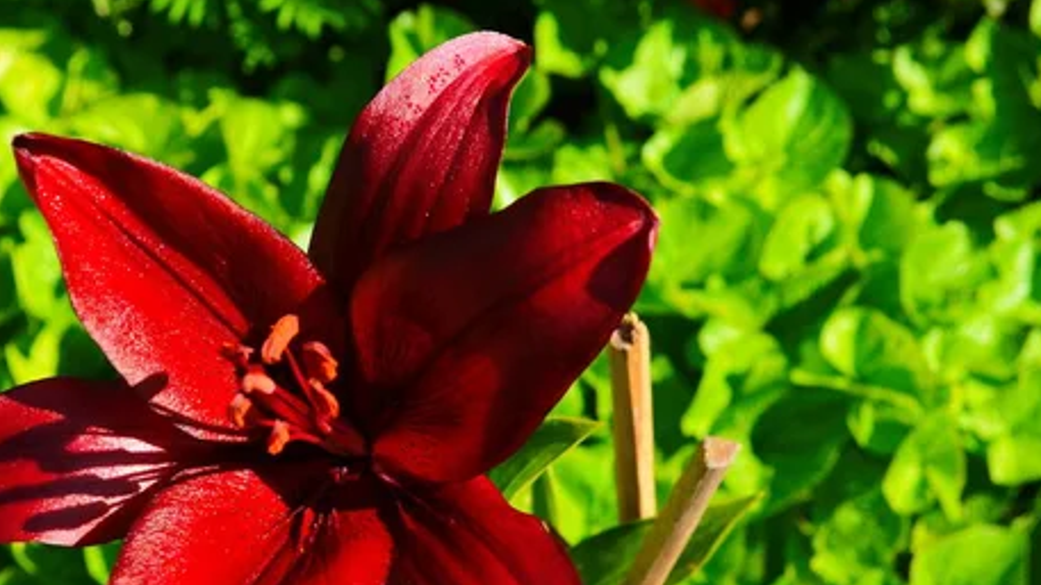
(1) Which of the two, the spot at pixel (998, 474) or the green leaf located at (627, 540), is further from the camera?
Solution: the spot at pixel (998, 474)
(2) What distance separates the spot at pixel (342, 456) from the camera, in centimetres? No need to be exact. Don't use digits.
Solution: forty-five centimetres
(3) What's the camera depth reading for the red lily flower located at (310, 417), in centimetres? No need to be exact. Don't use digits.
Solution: forty-four centimetres
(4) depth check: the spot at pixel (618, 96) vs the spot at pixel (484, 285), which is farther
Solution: the spot at pixel (618, 96)
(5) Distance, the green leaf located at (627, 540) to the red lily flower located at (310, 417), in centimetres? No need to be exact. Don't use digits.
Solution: ten centimetres
